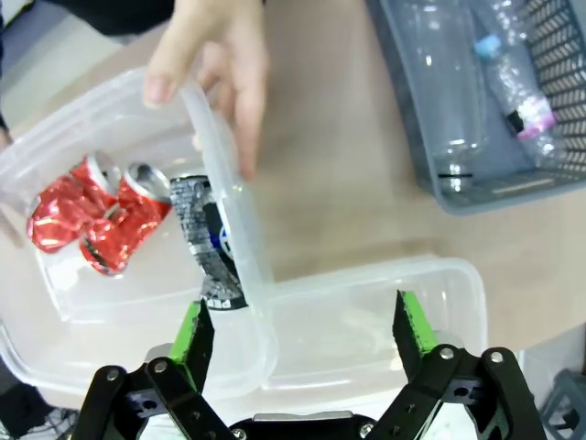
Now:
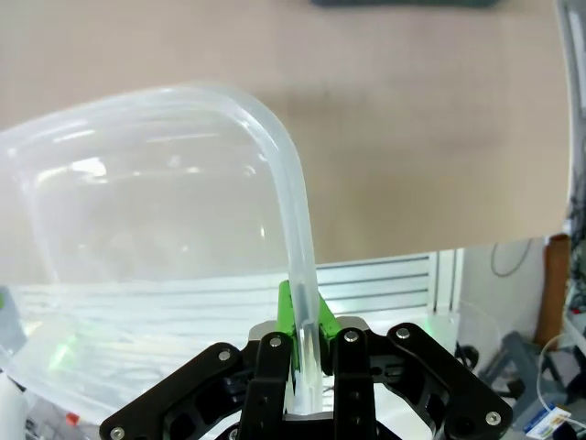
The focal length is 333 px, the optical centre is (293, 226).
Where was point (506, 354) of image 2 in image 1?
[559, 391]
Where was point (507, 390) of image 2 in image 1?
[563, 423]
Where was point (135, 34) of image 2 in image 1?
[266, 219]
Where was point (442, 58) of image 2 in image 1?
[514, 219]
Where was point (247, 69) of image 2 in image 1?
[374, 251]
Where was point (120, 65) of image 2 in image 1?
[254, 246]
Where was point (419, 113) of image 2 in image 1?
[499, 265]
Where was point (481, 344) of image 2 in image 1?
[535, 387]
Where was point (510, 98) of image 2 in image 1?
[560, 234]
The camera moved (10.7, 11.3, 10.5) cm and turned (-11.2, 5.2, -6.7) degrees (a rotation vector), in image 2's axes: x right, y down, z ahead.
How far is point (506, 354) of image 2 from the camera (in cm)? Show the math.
Match in image 1: (559, 391)
Lens distortion: too large to triangulate
Depth by eye ≈ 132.2 cm
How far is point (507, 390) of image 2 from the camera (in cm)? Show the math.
Match in image 1: (563, 423)
Lens distortion: too large to triangulate
Depth by eye ≈ 136.3 cm
